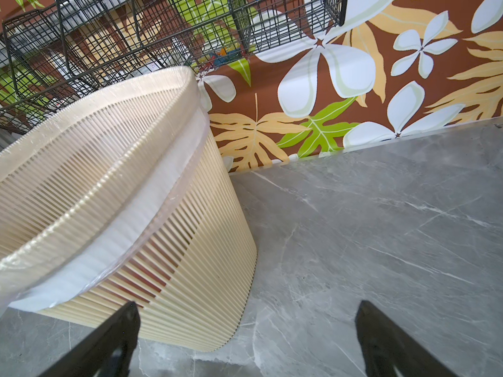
In the pointing direction, the distance still to close between the jaws and the beige slatted bin located at 31,214 is 17.2 centimetres.
From the hand's current position, the beige slatted bin located at 31,214 is to the left.
